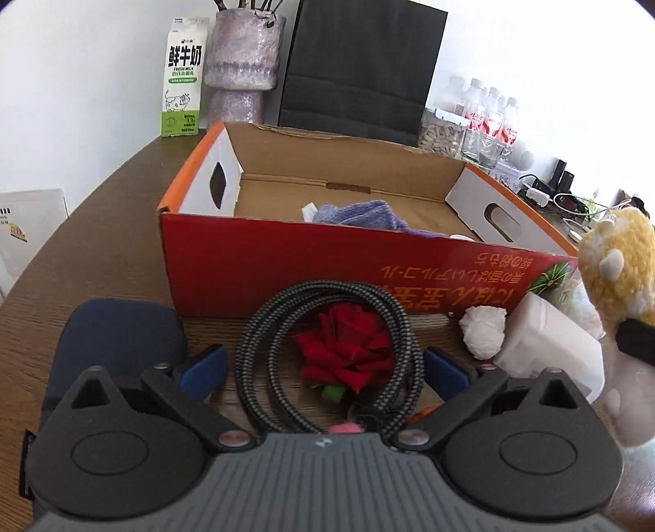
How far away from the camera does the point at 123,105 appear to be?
0.49m

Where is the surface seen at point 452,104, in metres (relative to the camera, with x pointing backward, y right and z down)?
(-0.589, 0.298, -0.395)

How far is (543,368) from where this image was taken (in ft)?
0.51

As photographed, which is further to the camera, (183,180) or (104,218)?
(104,218)

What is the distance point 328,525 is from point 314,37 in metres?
0.57

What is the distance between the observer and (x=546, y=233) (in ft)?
0.83

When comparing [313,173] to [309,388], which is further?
[313,173]

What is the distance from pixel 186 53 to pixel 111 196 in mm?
315

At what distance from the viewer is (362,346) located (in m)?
0.14

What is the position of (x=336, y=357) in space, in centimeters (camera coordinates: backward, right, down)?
(-14.1, 0.5, 4.0)

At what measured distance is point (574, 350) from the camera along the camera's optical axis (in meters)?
0.15

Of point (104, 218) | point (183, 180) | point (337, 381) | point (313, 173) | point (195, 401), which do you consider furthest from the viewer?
point (313, 173)

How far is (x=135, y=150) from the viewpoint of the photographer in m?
0.56

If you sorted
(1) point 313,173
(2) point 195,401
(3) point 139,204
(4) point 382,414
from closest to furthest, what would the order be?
1. (2) point 195,401
2. (4) point 382,414
3. (3) point 139,204
4. (1) point 313,173

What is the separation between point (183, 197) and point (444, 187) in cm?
36.0

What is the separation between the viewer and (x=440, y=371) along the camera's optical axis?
0.12 meters

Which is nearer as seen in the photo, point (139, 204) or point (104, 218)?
point (104, 218)

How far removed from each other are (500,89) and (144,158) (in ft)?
2.56

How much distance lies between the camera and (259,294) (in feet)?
0.56

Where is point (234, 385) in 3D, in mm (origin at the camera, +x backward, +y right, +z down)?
(-144, -46, 57)

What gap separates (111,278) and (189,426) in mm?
178

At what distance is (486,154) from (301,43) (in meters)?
0.42

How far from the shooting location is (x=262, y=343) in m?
0.17
